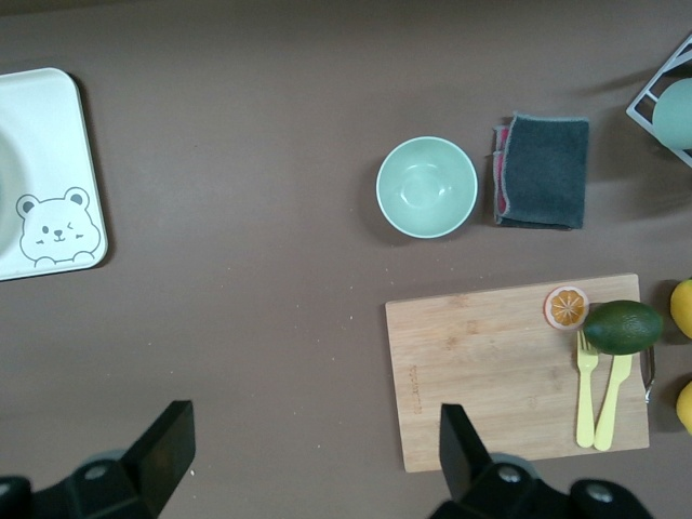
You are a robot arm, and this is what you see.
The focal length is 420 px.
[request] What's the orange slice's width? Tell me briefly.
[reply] Just about 0.057 m.
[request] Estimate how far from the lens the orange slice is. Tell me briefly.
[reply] Around 0.541 m.
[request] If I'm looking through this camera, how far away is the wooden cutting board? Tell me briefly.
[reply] About 0.555 m.
